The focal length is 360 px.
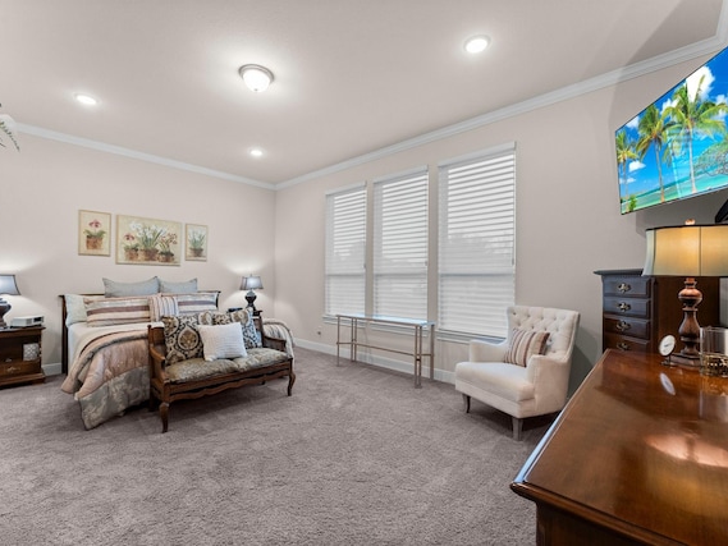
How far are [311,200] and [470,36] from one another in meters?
3.65

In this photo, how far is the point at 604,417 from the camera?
1093 mm

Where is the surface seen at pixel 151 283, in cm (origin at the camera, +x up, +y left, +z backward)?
(-14, 287, -468)

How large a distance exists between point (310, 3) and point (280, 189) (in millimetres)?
4289

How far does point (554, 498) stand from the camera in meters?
0.70

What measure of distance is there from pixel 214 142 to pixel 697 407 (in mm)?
4952

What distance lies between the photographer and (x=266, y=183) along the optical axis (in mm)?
6316

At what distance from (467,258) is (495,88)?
1683 mm

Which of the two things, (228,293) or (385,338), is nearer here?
(385,338)

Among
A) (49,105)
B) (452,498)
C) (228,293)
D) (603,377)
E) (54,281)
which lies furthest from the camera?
(228,293)

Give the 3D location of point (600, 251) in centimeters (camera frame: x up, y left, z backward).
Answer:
(19, -204, -318)

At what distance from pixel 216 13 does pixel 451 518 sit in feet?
10.8

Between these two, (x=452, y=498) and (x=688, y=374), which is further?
(x=452, y=498)

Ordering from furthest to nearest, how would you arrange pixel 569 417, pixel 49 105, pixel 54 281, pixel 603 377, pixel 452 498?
pixel 54 281 > pixel 49 105 > pixel 452 498 > pixel 603 377 > pixel 569 417

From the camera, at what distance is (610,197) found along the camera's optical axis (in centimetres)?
312

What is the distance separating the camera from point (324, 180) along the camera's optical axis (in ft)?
18.4

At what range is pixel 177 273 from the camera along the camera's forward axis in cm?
523

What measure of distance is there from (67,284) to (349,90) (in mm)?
4136

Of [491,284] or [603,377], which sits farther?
[491,284]

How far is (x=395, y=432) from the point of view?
2779mm

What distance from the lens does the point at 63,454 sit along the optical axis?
230cm

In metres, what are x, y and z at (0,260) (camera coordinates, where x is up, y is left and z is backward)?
(0.14, 4.09, -3.83)

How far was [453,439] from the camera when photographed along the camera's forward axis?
8.77 ft
